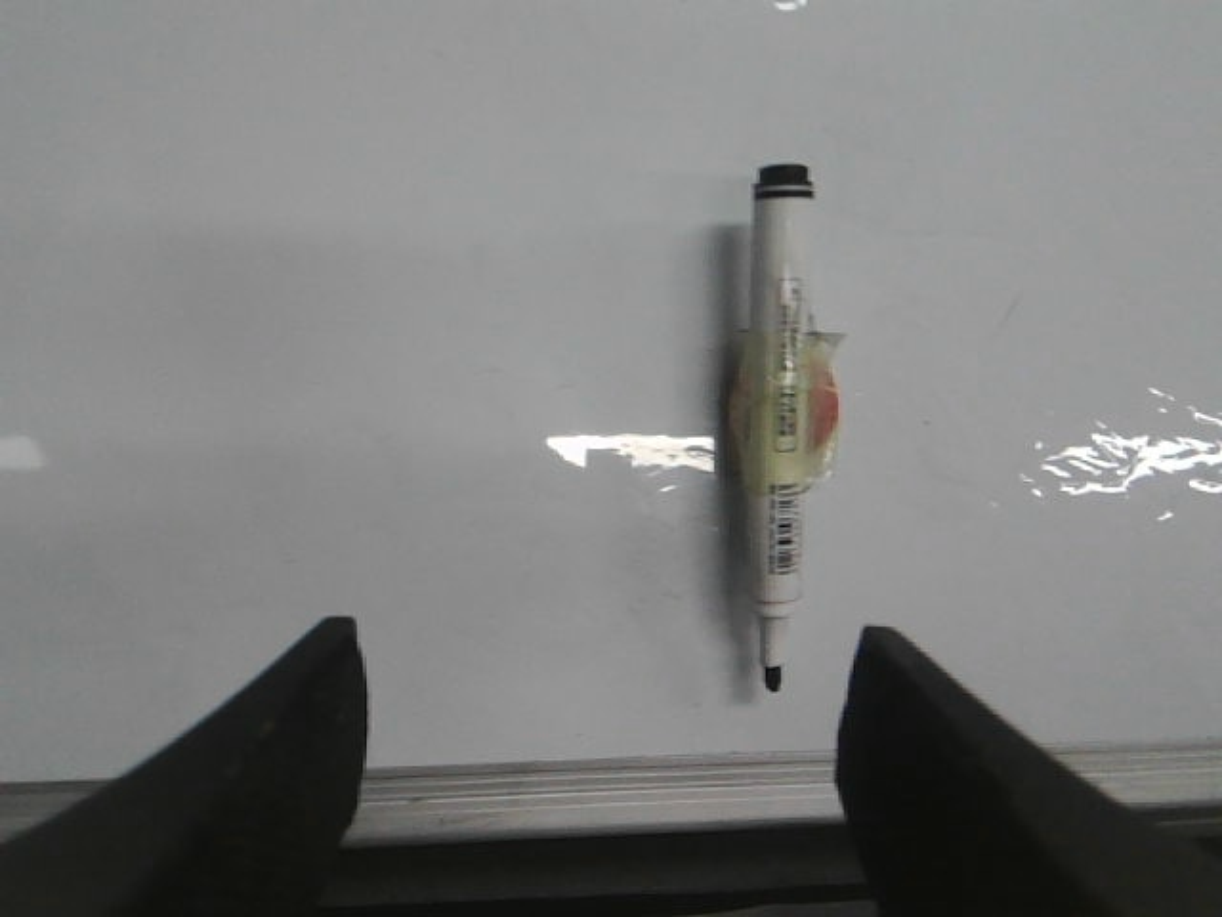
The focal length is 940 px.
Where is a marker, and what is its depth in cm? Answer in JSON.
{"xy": [787, 402], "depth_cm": 23.9}
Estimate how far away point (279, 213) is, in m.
0.246
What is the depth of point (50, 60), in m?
0.238
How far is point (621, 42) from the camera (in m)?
0.254
